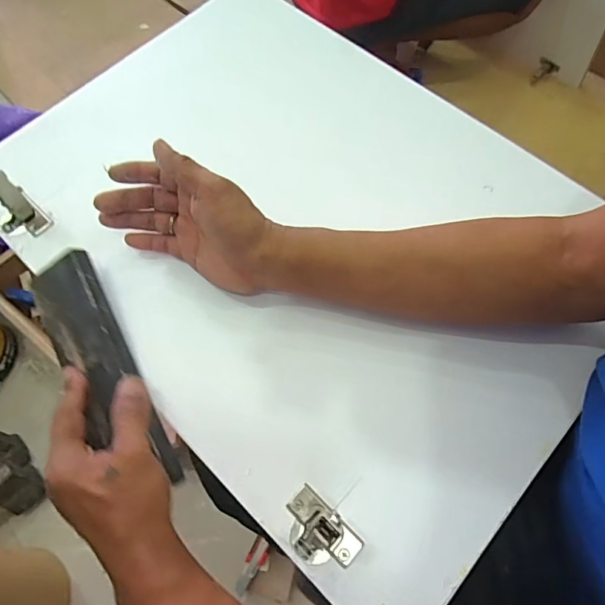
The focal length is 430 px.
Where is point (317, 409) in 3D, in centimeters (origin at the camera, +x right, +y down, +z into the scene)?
(1.3, 9.0, 36.3)

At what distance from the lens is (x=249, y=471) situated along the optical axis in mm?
352

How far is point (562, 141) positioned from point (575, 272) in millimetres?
935

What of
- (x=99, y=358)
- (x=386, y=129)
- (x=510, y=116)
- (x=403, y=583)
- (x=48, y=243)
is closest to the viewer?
(x=403, y=583)

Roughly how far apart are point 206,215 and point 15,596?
0.612 meters

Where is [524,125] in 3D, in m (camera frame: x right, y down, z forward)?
(0.566, -0.450, 1.057)

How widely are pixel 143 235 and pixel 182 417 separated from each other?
17.0 cm

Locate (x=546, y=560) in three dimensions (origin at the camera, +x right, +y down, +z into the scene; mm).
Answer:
(189, 199, 324)

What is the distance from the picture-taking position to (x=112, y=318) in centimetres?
38.5

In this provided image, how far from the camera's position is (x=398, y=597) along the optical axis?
312 mm

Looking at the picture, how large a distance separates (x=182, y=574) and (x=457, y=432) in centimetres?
22.5

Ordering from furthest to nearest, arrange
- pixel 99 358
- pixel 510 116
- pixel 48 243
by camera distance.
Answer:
pixel 510 116, pixel 48 243, pixel 99 358

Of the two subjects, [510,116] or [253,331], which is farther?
[510,116]

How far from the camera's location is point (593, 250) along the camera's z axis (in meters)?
0.292

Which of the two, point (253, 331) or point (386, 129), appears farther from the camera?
point (386, 129)

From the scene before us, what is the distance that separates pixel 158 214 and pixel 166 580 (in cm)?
29.1

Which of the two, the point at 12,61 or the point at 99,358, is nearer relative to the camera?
the point at 99,358

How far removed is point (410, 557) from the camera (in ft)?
1.048

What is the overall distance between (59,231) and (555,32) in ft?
4.386

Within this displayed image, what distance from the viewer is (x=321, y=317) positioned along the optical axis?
393 millimetres

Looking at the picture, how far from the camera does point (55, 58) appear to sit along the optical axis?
133.9 centimetres

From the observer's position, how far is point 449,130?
0.475 m

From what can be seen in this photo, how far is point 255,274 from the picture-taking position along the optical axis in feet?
1.184
